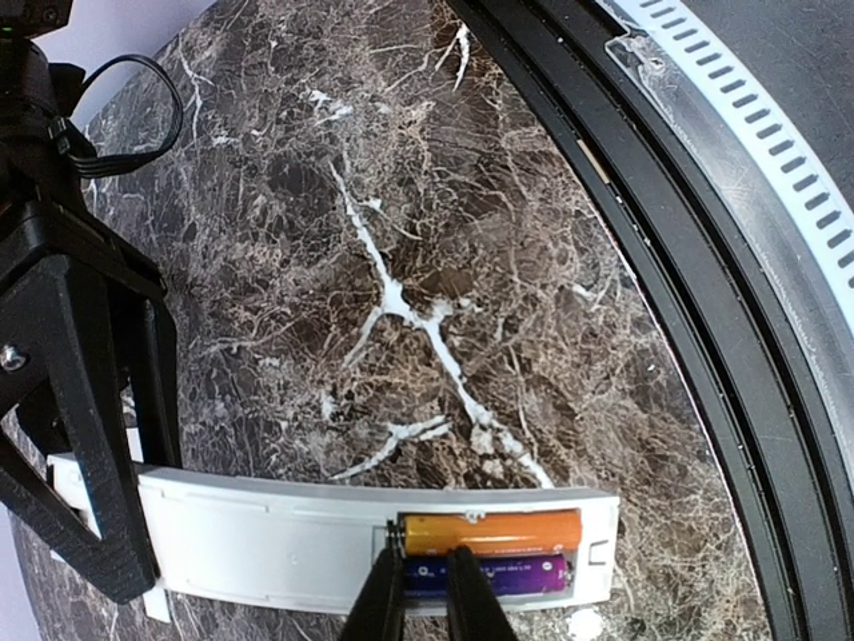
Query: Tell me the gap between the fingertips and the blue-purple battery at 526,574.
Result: around 1.0 inches
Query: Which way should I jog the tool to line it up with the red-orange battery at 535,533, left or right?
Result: right
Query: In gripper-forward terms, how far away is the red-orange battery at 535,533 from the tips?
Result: around 0.2 inches
